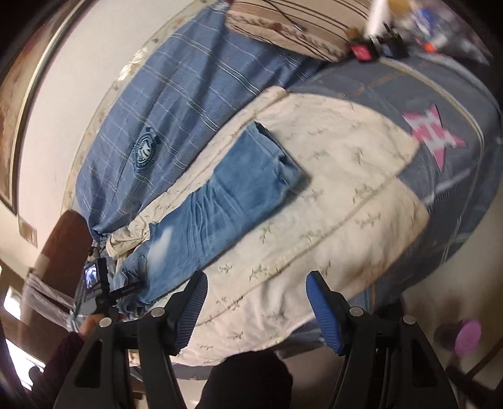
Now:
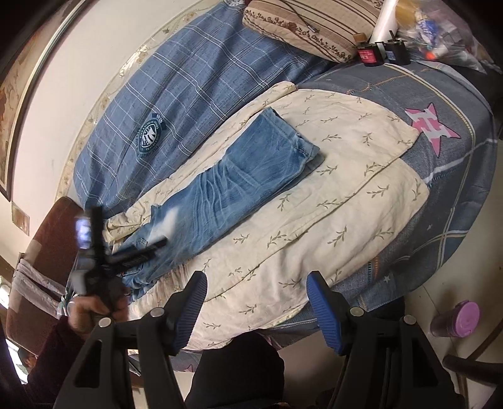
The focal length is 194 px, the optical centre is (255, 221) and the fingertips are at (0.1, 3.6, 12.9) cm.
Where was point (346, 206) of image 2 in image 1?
[331, 238]
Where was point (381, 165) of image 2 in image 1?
[372, 189]
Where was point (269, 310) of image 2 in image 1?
[255, 337]
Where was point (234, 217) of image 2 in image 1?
[218, 246]
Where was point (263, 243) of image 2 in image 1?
[245, 276]
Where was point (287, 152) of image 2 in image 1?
[270, 174]
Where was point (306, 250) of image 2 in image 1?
[288, 284]
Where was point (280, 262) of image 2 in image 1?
[262, 295]
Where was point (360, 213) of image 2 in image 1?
[347, 245]
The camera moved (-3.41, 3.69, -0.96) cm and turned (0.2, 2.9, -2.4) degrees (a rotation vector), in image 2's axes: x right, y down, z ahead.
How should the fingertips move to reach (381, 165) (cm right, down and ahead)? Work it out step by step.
Match in image 1: (372, 189)
Lens distortion: too large to triangulate
Estimated depth ≈ 18.1 cm
Right of the camera ≈ 14.5 cm
Down from the camera ≈ -6.4 cm
From the fingertips = (right, down, depth) - fingertips = (14.5, -6.4, 18.1) - (0.1, 3.6, 12.9) = (14.4, -10.0, 5.2) cm
If I closed now, would that point be between the fingertips? no
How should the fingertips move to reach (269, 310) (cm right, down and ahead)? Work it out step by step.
Match in image 1: (255, 337)
Lens distortion: significant, but it mostly cancels in the depth
Corrected for the turn = (255, 337) rotated by (-0.2, -2.9, 2.4) degrees = (240, 338)
Disparity in x = 240 - 269 = -29 px
Pixels from centre = 240 - 255 = -15 px
Depth = (focal length × move right - pixels from centre × move ahead) / disparity = (194 × (-3.41) - (-15) × (-0.96)) / (-29) = (-661.54 - 14.4) / (-29) = -675.94 / (-29) = 23.3 cm
Right of the camera ≈ 1.8 cm
Down from the camera ≈ 11.5 cm
From the fingertips = (right, down, depth) - fingertips = (1.8, 11.5, 23.3) - (0.1, 3.6, 12.9) = (1.7, 7.9, 10.4) cm
If I closed now, would that point be between the fingertips? no
